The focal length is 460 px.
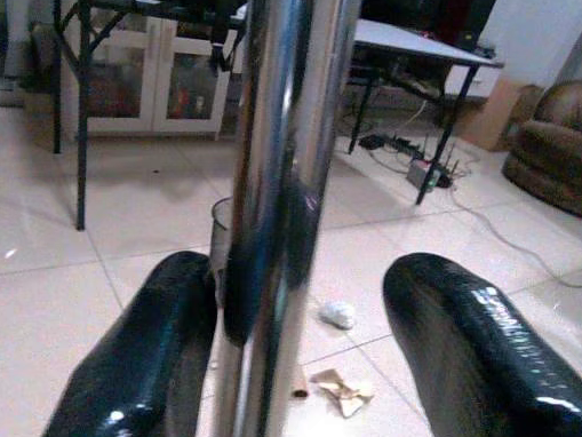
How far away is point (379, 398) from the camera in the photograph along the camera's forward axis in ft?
3.50

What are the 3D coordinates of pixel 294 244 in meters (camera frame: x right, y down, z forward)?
(0.000, 0.005, 0.084)

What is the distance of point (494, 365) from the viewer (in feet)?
0.21

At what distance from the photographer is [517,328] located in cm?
6.8

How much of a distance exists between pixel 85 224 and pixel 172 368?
4.815ft

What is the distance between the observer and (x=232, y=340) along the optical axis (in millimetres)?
88

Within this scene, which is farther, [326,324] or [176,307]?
[326,324]

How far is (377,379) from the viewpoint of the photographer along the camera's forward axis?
112.1cm

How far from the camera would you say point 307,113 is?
0.08 metres

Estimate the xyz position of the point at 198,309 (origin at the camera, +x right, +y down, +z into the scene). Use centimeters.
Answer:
(-1.9, 1.8, 9.2)

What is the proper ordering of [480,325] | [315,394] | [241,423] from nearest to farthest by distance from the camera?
[480,325] → [241,423] → [315,394]

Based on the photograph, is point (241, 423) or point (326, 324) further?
point (326, 324)

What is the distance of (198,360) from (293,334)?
0.064 feet

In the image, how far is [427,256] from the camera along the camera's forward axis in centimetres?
10.0

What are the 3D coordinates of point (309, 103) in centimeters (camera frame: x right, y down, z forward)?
(0.3, -1.9, 7.6)

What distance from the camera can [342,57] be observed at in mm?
79

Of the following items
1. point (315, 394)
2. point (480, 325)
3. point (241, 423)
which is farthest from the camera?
point (315, 394)

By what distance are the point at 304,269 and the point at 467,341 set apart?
3.1 centimetres

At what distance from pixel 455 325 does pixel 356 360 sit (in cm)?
114.4

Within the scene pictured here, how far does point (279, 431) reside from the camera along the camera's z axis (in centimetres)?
10.9

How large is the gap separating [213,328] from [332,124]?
0.159 ft
